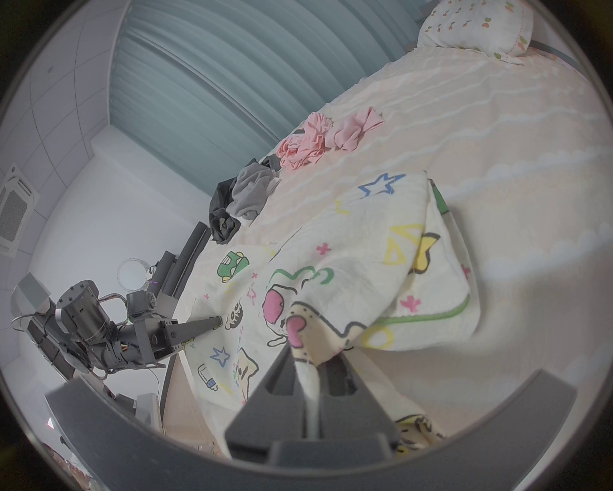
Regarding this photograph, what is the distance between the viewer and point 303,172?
0.388 metres

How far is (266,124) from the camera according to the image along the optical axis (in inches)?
51.49

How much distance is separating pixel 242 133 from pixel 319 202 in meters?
1.707

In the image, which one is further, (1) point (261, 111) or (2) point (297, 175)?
(1) point (261, 111)

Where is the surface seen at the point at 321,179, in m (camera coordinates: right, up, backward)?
(0.028, 0.124, -0.294)

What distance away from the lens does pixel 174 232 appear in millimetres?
2067

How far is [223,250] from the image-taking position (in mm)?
562

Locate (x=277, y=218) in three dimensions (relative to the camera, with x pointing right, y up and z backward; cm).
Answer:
(-6.1, 5.8, -34.1)

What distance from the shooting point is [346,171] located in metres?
0.245

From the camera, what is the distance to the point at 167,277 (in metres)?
1.851

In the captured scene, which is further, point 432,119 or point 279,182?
point 279,182

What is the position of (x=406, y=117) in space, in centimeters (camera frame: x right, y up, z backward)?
(16.6, 21.3, -20.4)

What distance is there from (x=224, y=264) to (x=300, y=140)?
0.375m

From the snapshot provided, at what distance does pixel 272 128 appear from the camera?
4.390 ft

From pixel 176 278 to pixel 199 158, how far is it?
164.7cm

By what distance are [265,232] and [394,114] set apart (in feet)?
1.139

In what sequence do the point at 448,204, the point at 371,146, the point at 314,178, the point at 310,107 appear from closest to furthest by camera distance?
the point at 448,204 → the point at 371,146 → the point at 314,178 → the point at 310,107

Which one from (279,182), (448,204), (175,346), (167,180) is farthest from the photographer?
(167,180)

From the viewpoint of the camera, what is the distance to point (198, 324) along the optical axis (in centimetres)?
19.1

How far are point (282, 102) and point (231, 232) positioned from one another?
1.280 metres

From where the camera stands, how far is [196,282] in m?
0.690

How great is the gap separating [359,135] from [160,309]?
2783 mm

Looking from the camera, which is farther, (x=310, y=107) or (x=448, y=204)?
(x=310, y=107)
